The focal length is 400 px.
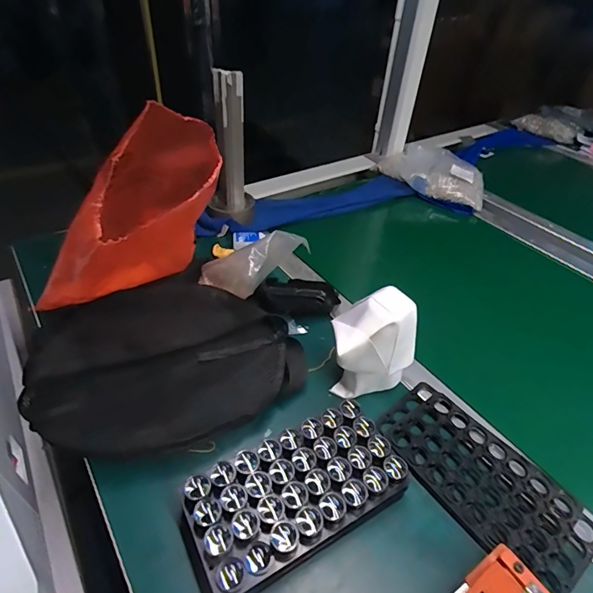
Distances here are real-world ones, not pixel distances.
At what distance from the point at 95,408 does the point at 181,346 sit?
111mm

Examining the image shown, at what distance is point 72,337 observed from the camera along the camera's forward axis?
48.0 centimetres

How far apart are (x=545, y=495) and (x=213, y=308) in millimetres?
410

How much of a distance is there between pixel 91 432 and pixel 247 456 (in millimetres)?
171

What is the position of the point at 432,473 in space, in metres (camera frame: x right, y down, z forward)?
(0.140, 0.182, 0.416)

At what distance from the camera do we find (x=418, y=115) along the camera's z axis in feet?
7.62

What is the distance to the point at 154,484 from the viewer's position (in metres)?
0.39

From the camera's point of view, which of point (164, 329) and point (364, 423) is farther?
point (164, 329)

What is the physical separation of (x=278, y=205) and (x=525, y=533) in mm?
638

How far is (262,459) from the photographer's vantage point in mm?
371

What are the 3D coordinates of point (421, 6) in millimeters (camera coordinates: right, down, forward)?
(254, -587, 819)

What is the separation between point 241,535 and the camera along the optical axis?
0.33m

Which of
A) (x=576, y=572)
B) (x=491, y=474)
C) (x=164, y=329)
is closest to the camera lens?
(x=576, y=572)

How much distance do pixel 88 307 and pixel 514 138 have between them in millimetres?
1208

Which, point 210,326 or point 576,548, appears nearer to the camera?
point 576,548

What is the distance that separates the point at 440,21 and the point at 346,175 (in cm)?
164.8

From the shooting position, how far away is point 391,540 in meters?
0.38

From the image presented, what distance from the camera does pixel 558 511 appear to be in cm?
39.0

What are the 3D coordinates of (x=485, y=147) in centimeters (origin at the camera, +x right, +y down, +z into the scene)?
(50.2, -39.7, 107.8)

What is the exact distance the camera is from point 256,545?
33.0cm

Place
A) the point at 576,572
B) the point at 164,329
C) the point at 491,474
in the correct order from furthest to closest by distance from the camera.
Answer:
the point at 164,329 → the point at 491,474 → the point at 576,572

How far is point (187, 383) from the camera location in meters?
0.45
